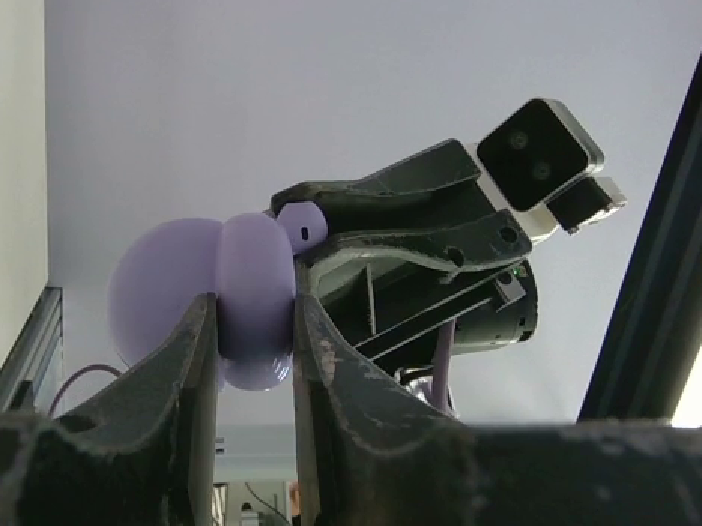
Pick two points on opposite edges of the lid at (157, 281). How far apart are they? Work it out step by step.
Actual size ~ 4.0 cm
Edge pixels: (111, 331), (215, 221)
Size in the image = sqrt((215 - 111)**2 + (331 - 221)**2) = 151 px
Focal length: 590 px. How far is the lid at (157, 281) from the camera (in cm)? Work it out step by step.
Depth = focal length * actual size / size in the image = 590 * 4.0 / 151 = 15.6 cm
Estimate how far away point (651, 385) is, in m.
2.14
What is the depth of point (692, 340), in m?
2.00
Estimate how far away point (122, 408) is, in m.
0.08
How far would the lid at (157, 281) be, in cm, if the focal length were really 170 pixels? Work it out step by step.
Depth = focal length * actual size / size in the image = 170 * 4.0 / 151 = 4.5 cm
